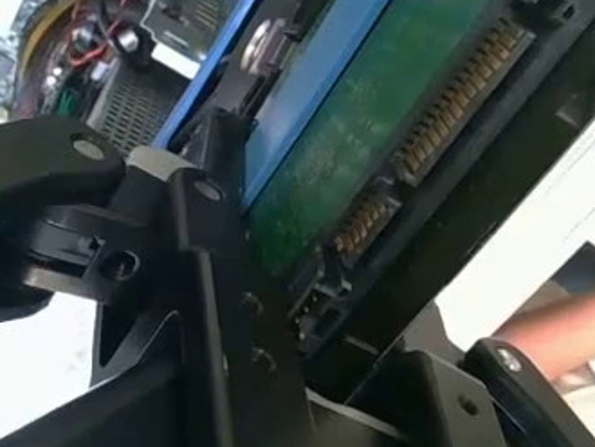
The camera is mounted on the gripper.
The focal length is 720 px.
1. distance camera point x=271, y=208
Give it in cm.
Approximately 12.7 cm.
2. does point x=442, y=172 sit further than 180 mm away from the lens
nope
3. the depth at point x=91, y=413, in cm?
Approximately 7.5 cm.
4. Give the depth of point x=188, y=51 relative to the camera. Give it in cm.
Depth: 29.1 cm.
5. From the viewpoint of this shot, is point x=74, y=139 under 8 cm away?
nope
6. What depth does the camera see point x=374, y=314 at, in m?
The camera is 0.112 m from point x=374, y=314.
